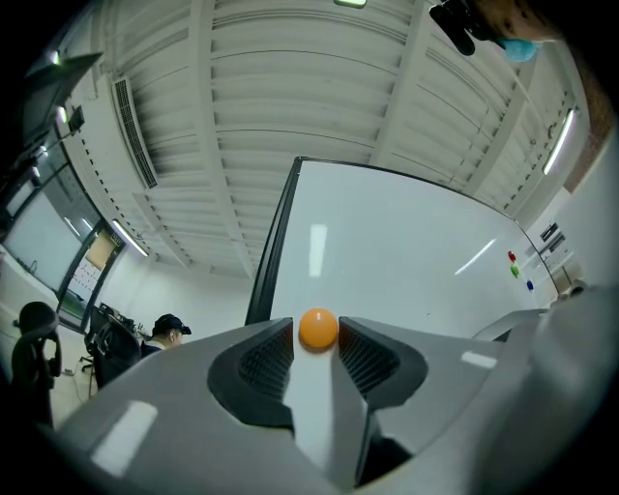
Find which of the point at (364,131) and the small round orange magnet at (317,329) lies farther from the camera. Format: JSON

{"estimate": "point at (364,131)"}

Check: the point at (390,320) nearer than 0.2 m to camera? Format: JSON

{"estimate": true}

